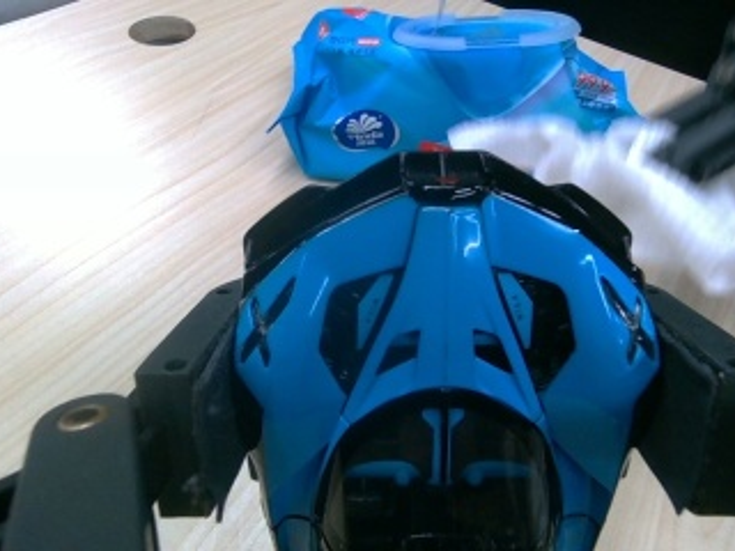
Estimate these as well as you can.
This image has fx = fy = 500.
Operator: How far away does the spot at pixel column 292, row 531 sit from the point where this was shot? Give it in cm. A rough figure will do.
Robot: It's 8 centimeters away.
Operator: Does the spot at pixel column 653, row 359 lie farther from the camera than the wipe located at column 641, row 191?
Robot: no
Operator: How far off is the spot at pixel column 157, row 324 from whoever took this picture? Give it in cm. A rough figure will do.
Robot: It's 23 centimeters away.
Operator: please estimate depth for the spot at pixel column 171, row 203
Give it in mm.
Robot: The spot at pixel column 171, row 203 sits about 275 millimeters away.
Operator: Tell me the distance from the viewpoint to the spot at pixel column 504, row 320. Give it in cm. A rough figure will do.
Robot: Maybe 7 centimeters.
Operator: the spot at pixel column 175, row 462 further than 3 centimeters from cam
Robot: yes
